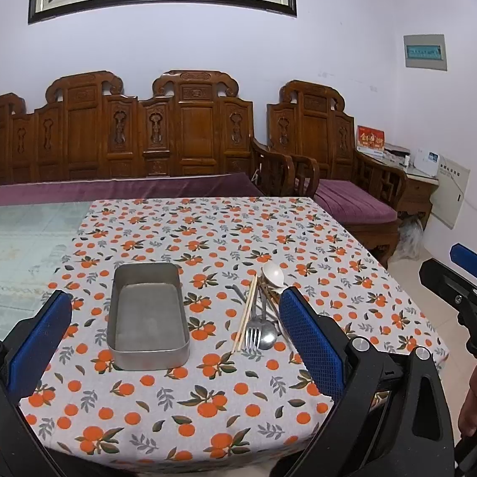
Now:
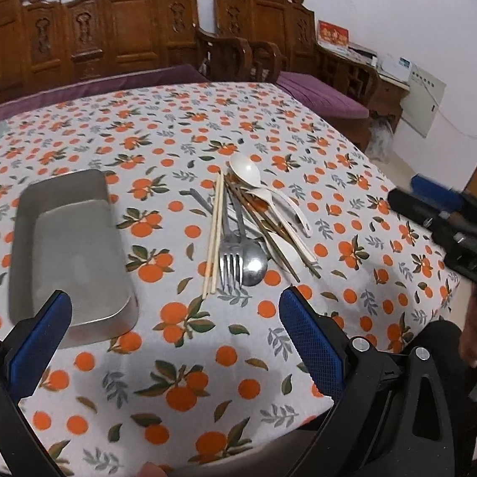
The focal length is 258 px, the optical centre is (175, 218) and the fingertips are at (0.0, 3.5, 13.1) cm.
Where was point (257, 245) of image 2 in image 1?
[273, 325]
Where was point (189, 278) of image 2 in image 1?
[224, 340]
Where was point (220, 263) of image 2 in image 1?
[246, 333]
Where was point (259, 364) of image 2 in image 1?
[262, 396]
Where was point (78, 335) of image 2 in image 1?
[145, 364]
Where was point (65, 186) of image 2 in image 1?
[147, 271]
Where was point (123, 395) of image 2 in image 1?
[169, 403]
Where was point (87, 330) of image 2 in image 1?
[152, 362]
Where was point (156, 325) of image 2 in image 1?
[199, 365]
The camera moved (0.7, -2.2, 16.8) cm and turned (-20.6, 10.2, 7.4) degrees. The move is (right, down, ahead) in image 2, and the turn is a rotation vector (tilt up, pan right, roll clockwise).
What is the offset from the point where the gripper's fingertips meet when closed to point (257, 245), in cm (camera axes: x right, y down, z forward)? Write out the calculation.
In image 1: (273, 325)
Lens distortion: too large to triangulate
Depth: about 30.0 cm
Right of the camera: about 10.0 cm
Down from the camera: about 3.3 cm
Offset = (right, down, depth) - fingertips = (10.0, 3.3, 30.0) - (0.0, 3.5, 13.1) = (10.0, -0.2, 16.9) cm
Is that point where the fingertips would close? no
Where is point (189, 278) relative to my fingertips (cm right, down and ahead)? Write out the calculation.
In image 1: (224, 340)
Lens distortion: too large to triangulate
Depth: about 28.1 cm
Right of the camera: about 1.5 cm
Down from the camera: about 6.7 cm
Offset = (right, down, depth) - fingertips = (1.5, 6.7, 28.1) - (0.0, 3.5, 13.1) = (1.5, 3.2, 15.0) cm
Is that point where the fingertips would close? no
